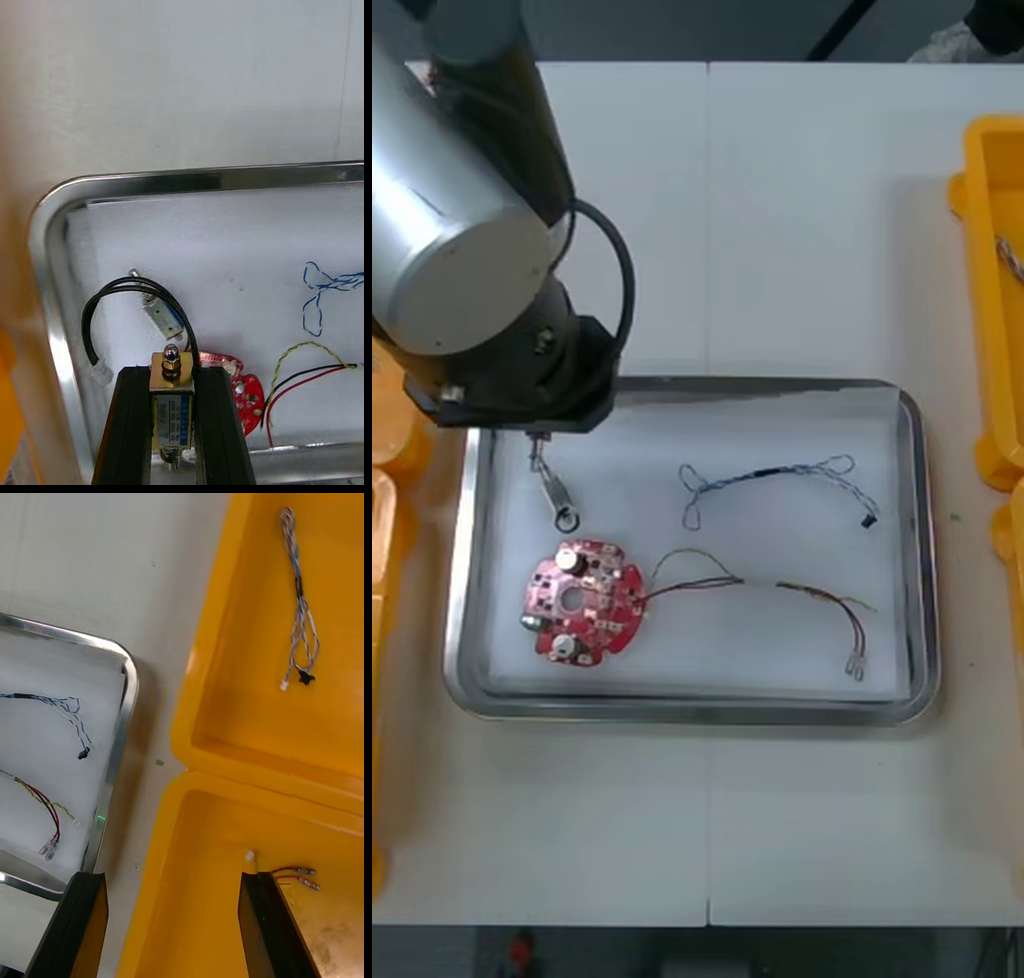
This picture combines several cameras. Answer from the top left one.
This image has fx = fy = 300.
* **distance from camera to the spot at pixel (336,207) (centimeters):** 18.9
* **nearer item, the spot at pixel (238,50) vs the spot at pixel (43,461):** spot at pixel (238,50)
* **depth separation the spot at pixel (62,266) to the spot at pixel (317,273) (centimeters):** 2.7
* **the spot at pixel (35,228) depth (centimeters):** 15.7
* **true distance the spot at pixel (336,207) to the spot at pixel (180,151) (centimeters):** 10.5
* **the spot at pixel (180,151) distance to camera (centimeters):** 17.6
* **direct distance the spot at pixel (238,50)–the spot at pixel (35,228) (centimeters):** 14.6
